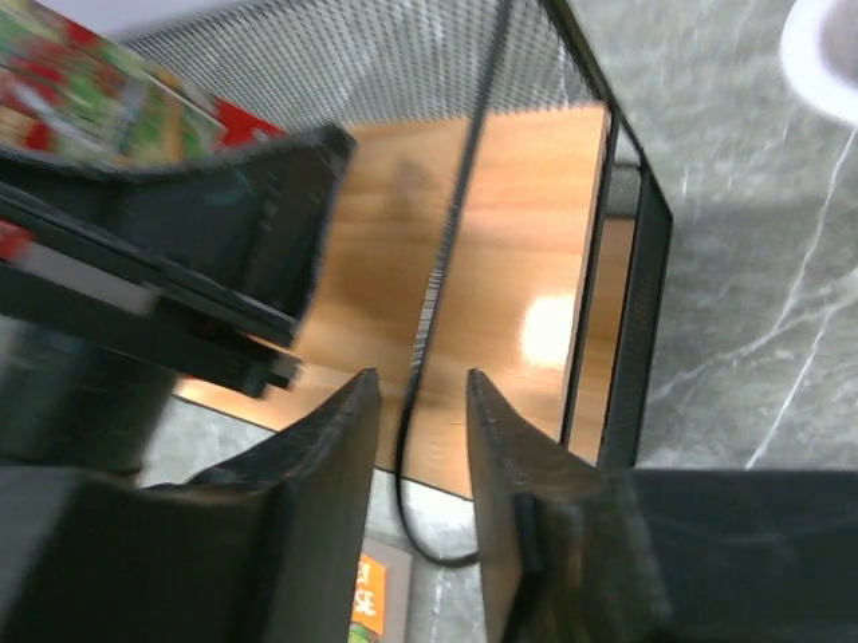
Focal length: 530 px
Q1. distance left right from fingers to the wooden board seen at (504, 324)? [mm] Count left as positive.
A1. -30

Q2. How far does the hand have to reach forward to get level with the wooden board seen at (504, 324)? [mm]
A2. 45

